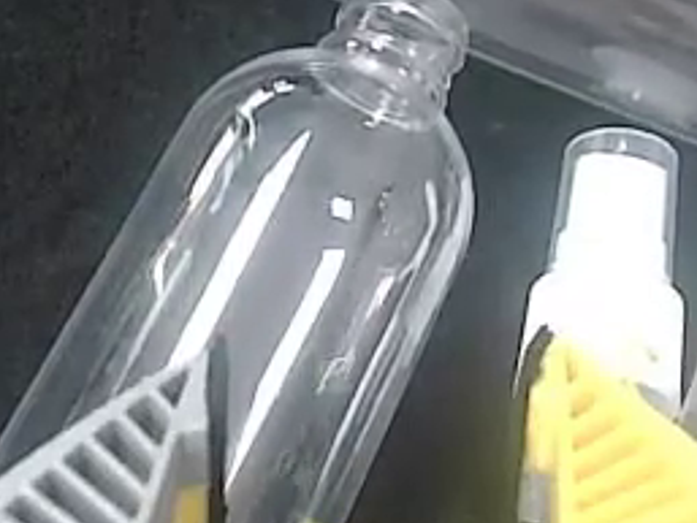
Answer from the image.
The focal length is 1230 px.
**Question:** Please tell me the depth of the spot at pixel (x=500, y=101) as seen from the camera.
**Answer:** Roughly 7.9 in.

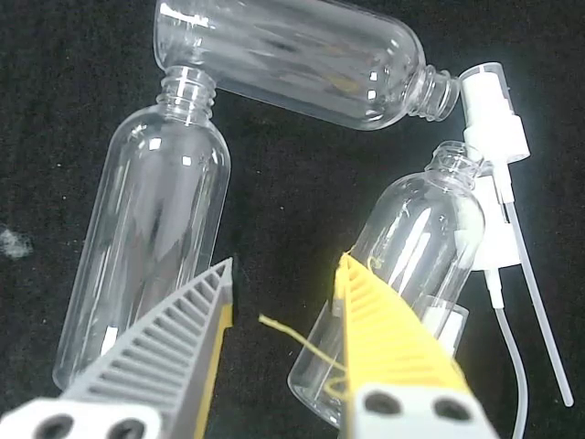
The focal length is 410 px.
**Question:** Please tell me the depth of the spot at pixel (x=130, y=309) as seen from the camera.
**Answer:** Roughly 5.2 in.

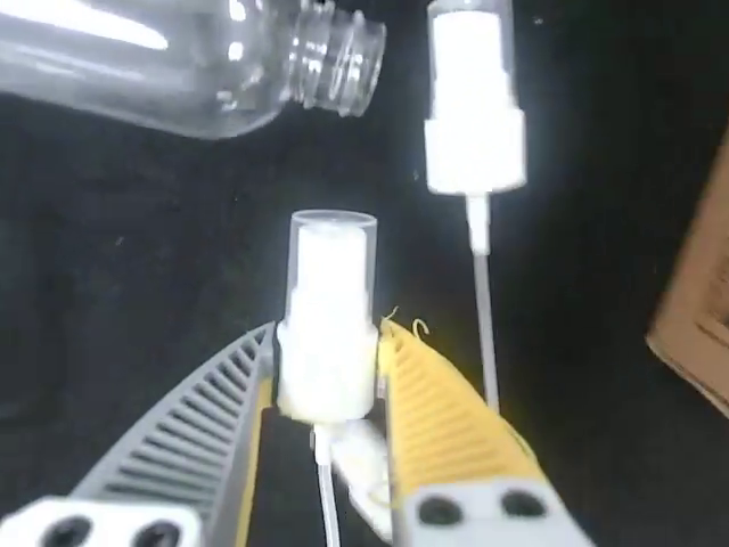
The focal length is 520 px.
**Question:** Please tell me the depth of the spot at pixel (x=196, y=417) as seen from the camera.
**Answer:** Roughly 3.8 in.

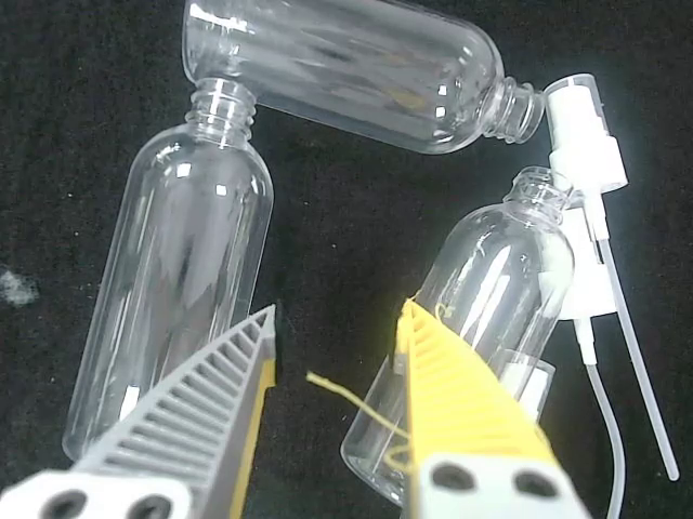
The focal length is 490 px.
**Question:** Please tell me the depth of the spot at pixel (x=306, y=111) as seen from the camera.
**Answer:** Roughly 6.0 in.

